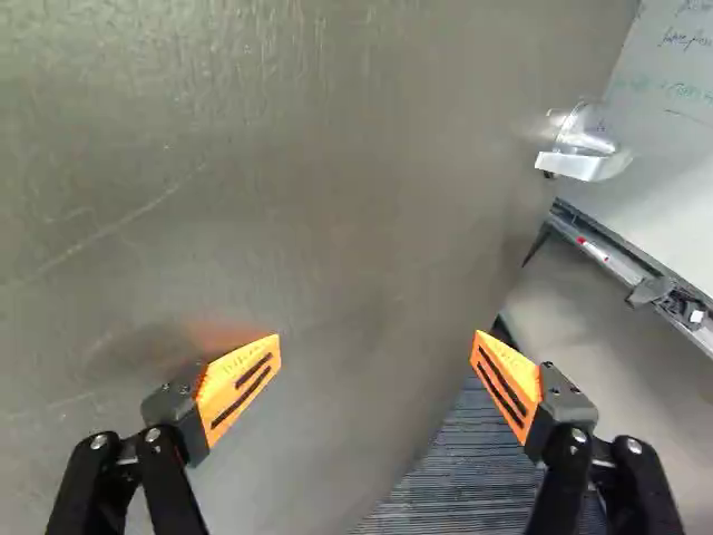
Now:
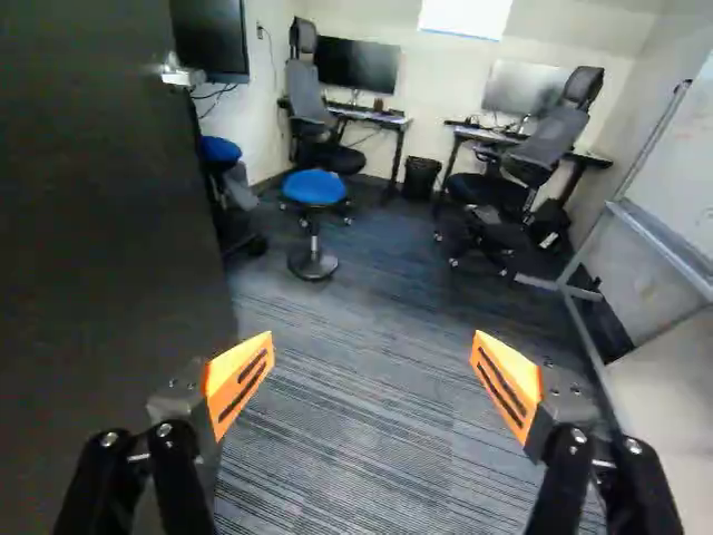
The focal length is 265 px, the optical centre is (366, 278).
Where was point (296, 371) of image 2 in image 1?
hidden
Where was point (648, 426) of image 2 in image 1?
[534, 333]
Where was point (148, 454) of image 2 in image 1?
on the gripper
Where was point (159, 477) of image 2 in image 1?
on the gripper
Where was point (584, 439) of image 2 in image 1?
on the gripper
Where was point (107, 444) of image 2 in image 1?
on the gripper
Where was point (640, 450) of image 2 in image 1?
on the gripper
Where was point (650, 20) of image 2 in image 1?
out of view
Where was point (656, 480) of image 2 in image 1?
on the gripper
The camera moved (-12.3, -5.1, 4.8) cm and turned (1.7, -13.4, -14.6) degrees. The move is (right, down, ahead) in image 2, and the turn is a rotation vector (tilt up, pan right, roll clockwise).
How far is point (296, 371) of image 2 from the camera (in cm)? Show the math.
Match in image 1: hidden, so can't triangulate
Estimated depth ≈ 113.3 cm
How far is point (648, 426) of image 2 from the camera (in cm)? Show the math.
Match in image 1: (534, 333)
Lens distortion: too large to triangulate
Estimated depth ≈ 97.6 cm
